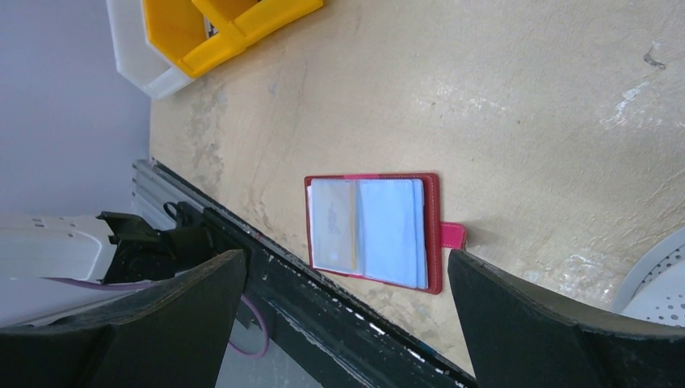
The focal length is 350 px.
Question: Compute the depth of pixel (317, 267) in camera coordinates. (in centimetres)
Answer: Estimated at 38.4 centimetres.

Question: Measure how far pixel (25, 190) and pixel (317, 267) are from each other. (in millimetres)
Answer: About 540 millimetres, straight-line.

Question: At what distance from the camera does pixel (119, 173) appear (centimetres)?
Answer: 67.1 centimetres from the camera.

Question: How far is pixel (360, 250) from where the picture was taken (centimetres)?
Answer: 34.2 centimetres or so.

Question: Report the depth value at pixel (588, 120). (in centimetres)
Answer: Roughly 22.0 centimetres from the viewpoint.

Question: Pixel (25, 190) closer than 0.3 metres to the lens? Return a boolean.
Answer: False

